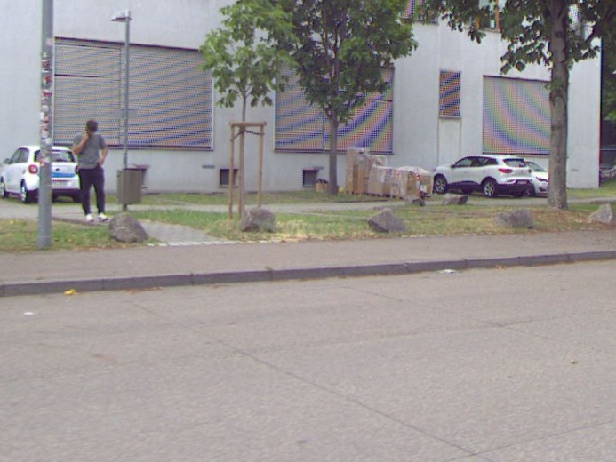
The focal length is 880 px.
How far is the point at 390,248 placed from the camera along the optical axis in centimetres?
1186

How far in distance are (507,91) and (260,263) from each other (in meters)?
31.8

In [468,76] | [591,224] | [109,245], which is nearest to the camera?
[109,245]

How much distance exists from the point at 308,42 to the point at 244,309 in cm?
2270

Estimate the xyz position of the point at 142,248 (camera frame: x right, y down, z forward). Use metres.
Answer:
(-2.08, 0.20, 11.04)

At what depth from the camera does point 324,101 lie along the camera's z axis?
3034 cm

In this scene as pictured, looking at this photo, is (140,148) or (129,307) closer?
(129,307)

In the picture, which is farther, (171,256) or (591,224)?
(591,224)

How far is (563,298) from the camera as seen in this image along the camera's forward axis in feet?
29.6

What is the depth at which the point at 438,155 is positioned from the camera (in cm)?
3757

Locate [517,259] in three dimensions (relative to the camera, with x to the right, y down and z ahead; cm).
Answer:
(289, 37, 1217)

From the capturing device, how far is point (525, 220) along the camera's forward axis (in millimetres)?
16358

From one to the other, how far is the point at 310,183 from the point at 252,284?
24.7m

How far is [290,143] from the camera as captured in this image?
33564 millimetres

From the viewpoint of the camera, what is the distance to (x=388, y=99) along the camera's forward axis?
35.9 m

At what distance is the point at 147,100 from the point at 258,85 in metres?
16.4

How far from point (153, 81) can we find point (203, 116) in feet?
7.31

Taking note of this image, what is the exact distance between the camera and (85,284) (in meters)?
8.97

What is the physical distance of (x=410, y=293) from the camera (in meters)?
9.02

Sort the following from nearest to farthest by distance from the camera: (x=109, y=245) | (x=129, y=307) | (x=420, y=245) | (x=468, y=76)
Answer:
(x=129, y=307) → (x=109, y=245) → (x=420, y=245) → (x=468, y=76)

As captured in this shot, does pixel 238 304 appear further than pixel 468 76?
No

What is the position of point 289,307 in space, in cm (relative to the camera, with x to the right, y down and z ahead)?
(-17, 66, 801)

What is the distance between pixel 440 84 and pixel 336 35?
885 centimetres
